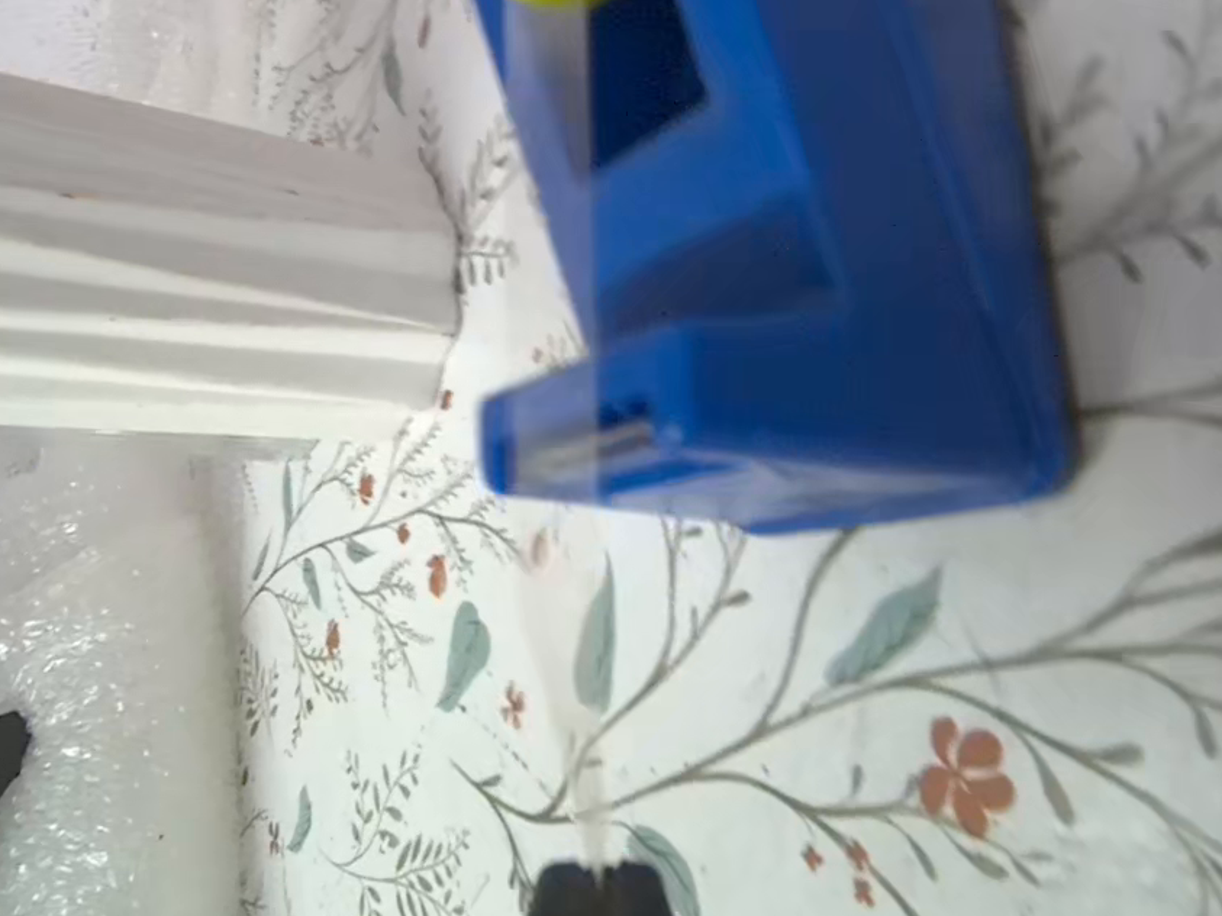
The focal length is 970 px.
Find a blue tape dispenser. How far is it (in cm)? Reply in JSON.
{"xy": [818, 125], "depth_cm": 11.7}
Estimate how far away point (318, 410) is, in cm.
27.3
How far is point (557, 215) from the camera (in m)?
0.149
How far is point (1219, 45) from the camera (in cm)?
12.5
